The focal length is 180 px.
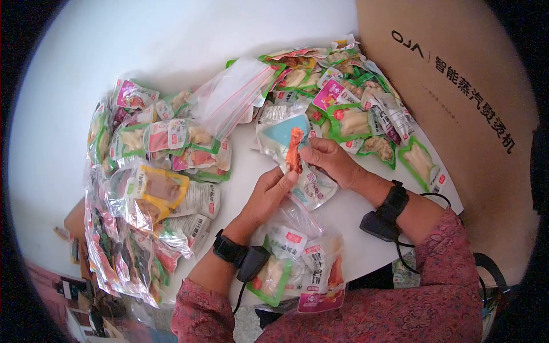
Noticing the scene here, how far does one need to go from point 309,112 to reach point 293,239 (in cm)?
27.9

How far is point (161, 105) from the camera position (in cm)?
38.9

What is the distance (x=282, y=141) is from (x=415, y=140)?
0.307 metres

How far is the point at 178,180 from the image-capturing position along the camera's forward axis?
1.044 feet

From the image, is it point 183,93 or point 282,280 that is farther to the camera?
point 183,93

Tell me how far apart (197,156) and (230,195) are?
0.372 ft

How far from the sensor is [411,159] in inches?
11.48

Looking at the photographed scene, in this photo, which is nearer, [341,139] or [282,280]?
[282,280]

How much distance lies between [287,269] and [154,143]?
36.4 cm

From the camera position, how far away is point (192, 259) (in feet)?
1.020

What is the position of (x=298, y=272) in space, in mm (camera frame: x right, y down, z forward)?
(34, 160, 245)

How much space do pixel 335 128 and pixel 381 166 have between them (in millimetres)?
122

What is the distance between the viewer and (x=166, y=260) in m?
0.307

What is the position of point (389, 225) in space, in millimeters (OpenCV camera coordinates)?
(184, 89, 235)

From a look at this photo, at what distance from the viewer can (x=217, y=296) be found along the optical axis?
0.230m

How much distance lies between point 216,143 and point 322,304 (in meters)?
0.385

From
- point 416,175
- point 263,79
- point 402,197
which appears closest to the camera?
point 402,197

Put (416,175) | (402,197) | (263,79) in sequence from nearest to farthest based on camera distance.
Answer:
(402,197), (416,175), (263,79)

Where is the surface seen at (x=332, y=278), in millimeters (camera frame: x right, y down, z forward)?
(91, 176, 238)

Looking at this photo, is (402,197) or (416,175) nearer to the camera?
(402,197)

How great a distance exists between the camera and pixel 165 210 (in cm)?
26.6

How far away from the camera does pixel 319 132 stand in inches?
14.29

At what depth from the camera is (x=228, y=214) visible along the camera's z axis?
36.2 cm
